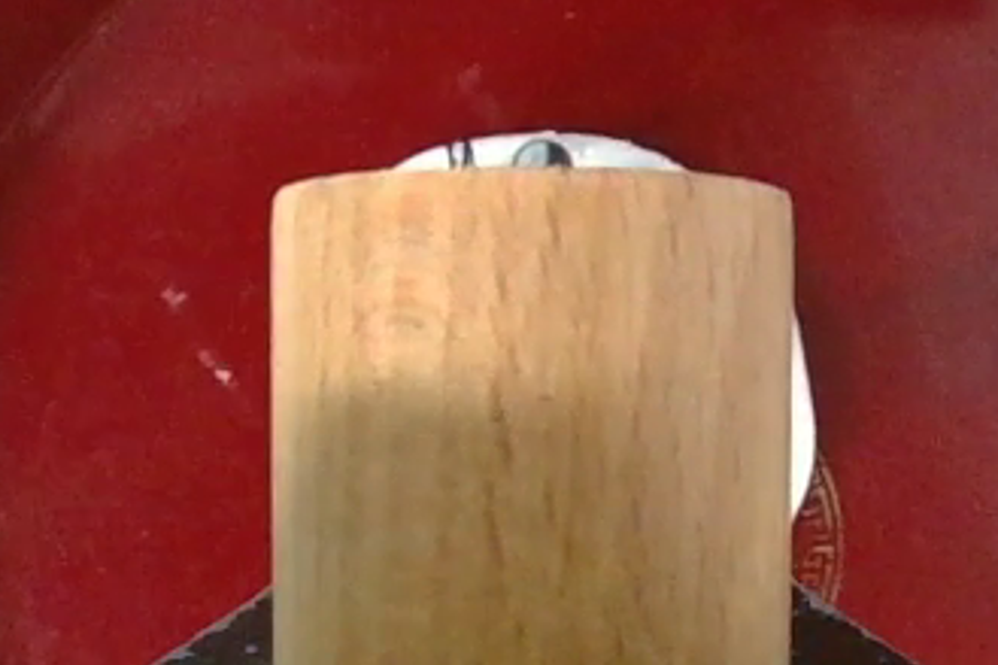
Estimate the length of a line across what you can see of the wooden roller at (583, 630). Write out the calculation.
Actual size ~ 3.4 cm
Opposite edges: (277, 630), (787, 630)
Size in pixels = 787 - 277 = 510 px
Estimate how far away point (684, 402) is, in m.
0.081
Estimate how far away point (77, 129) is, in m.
0.230
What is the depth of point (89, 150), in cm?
23.1
